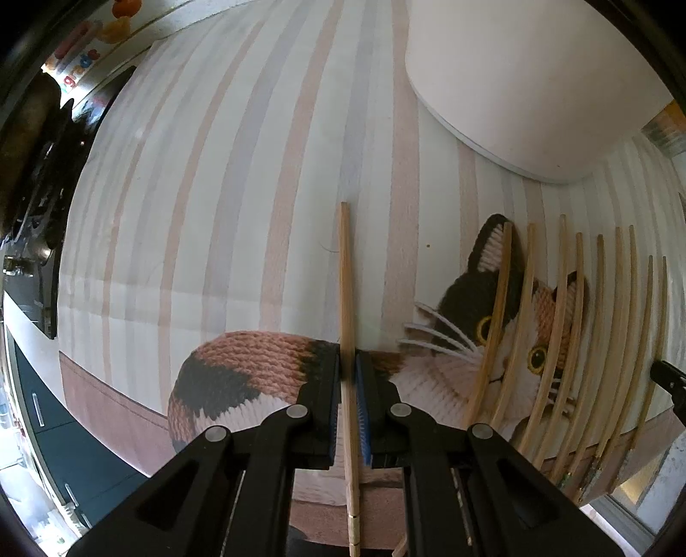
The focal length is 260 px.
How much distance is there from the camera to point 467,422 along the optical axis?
118 millimetres

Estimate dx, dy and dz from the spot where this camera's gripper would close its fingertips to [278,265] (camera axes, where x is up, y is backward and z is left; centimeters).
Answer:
(4.8, -0.3, 3.5)

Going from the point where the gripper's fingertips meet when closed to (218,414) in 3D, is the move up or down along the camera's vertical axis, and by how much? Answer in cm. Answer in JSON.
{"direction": "down", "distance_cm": 4.1}

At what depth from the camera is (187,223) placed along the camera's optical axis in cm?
14.1

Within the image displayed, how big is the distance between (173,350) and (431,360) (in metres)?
0.153

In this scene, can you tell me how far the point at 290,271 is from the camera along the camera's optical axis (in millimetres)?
133

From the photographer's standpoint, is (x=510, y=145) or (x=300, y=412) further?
(x=510, y=145)

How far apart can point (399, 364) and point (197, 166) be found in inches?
6.98

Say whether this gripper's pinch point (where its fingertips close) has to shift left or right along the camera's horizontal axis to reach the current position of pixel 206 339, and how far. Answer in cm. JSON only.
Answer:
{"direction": "left", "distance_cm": 8.1}

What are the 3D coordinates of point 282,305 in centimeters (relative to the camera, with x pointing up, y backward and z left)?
(-0.8, -13.2, 3.2)

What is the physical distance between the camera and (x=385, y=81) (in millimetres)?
133

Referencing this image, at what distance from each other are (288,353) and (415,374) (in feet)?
0.215

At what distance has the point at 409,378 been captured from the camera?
124 millimetres

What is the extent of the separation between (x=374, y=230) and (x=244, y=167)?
0.291ft

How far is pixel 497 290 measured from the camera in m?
0.122

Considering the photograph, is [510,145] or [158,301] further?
[158,301]

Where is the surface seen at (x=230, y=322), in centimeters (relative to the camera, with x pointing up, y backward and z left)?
(-1.8, -13.5, 6.3)

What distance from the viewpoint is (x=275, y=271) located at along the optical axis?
13.4cm

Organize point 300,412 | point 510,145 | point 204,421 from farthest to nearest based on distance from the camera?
point 204,421 → point 510,145 → point 300,412

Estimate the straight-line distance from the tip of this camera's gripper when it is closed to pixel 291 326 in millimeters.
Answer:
32

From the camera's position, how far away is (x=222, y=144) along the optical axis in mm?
142

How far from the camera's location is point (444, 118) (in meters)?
0.118

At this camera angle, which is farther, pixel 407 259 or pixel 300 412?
pixel 407 259

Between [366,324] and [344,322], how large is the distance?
11mm

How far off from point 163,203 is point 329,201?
0.396 ft

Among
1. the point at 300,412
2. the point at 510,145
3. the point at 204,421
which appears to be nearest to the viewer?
the point at 300,412

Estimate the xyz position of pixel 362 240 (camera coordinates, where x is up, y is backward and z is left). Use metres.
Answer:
(0.025, -0.130, -0.009)
